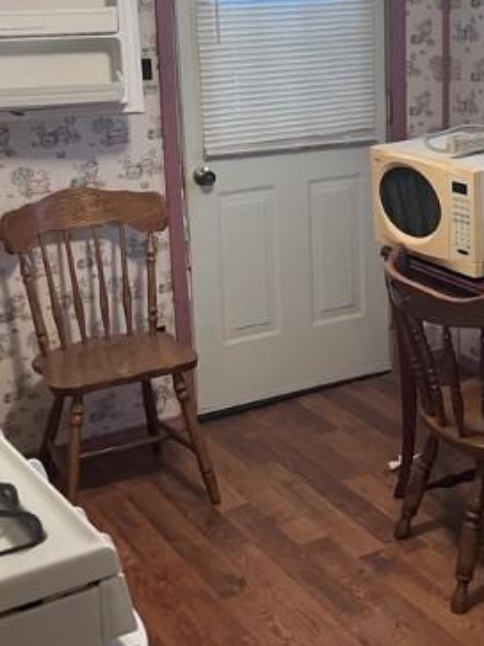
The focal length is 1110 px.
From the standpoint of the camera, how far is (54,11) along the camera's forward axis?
3.28 meters

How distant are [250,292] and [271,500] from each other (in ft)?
2.85

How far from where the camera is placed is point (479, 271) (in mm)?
2952

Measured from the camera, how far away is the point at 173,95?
147 inches

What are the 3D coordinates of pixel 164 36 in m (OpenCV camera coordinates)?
(-0.26, -0.96, 3.66)

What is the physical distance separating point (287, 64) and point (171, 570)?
1.81 meters

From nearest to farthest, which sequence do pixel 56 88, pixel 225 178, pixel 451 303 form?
pixel 451 303 → pixel 56 88 → pixel 225 178

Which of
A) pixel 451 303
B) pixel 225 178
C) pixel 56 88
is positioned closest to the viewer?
pixel 451 303

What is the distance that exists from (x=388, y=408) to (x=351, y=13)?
1467 millimetres

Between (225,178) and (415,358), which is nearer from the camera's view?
(415,358)

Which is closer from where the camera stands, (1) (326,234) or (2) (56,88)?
(2) (56,88)

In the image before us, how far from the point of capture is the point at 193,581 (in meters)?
3.11

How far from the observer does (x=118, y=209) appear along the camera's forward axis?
11.9 feet

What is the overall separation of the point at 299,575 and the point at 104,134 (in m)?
1.55

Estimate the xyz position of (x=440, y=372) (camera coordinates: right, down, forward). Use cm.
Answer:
(58, 14, 321)

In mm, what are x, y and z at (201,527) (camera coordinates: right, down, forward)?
(-115, 603, 3389)

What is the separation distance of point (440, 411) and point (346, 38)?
1.70 metres

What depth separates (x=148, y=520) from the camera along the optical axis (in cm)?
346

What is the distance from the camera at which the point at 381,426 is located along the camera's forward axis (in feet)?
13.0

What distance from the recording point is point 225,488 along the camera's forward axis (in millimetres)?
3614

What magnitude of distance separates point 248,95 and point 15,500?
2635 mm

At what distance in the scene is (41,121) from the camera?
3.56m

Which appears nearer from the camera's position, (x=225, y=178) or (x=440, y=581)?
(x=440, y=581)
